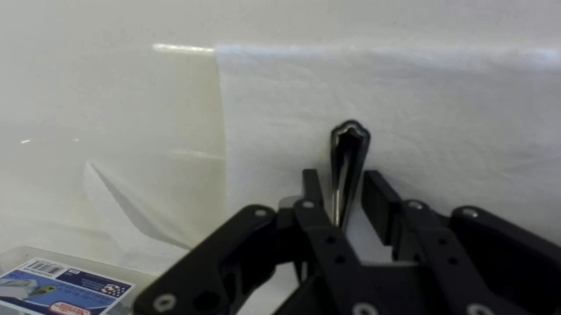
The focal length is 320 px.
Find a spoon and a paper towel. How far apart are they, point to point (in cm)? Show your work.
Spoon: pixel (348, 162), depth: about 15.7 cm
Paper towel: pixel (271, 114), depth: about 16.5 cm
Gap in the image plane: about 4.5 cm
Depth gap = 16.5 - 15.7 = 0.8 cm
Distance = sqrt(gap in the image plane^2 + depth gap^2) = sqrt(4.5^2 + 0.8^2) = 4.6 cm
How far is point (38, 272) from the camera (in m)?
0.224
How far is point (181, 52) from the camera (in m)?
0.168
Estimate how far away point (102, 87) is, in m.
0.189
